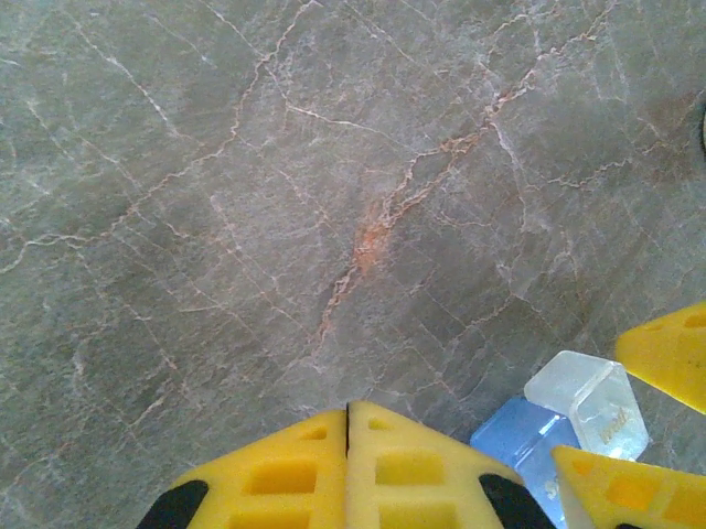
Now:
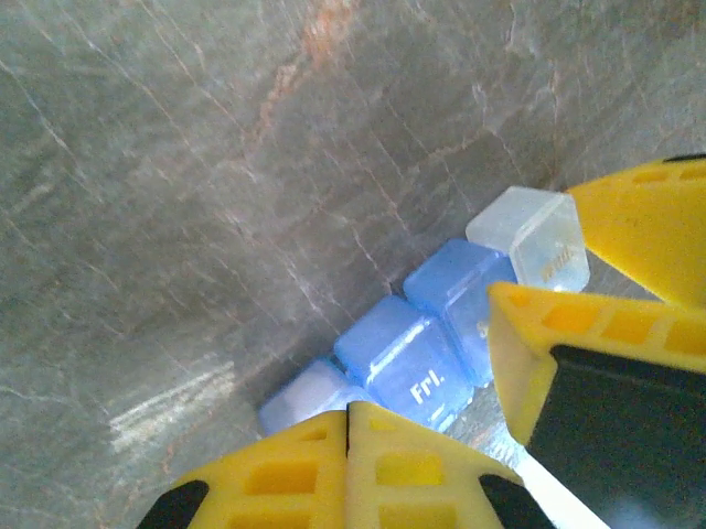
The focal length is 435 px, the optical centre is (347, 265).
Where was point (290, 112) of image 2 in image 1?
[346, 313]
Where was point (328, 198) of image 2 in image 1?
[381, 378]
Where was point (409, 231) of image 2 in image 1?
[456, 395]
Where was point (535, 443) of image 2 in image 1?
out of view
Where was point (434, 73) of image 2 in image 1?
[462, 260]
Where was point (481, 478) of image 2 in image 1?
on the gripper
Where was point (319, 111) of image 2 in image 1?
[369, 308]
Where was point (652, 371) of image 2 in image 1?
out of view
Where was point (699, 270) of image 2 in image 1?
out of view
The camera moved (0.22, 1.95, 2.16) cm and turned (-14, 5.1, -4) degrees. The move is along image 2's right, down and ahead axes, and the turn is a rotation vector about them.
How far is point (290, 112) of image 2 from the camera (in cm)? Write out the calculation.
In image 1: (346, 313)
Lens distortion: small
Without the rotation = (346, 313) rotated by (14, -5.1, 4) degrees = (307, 205)
Disparity in y = 205 - 112 = 93 px
Pixels from centre = 205 - 265 = -60 px
Depth = (focal length · move down - pixels from centre · move ahead) / disparity = (435 · 1.95 - (-60) · 2.16) / 93 = (848.25 - (-129.6)) / 93 = 977.85 / 93 = 10.5 cm
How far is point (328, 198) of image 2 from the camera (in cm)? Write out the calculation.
In image 1: (381, 378)
Lens distortion: small
Without the rotation = (381, 378) rotated by (14, -5.1, 4) degrees = (338, 270)
Disparity in y = 270 - 198 = 72 px
Pixels from centre = 270 - 265 = 5 px
Depth = (focal length · move down - pixels from centre · move ahead) / disparity = (435 · 1.95 - 5 · 2.16) / 72 = (848.25 - 10.8) / 72 = 837.45 / 72 = 11.6 cm
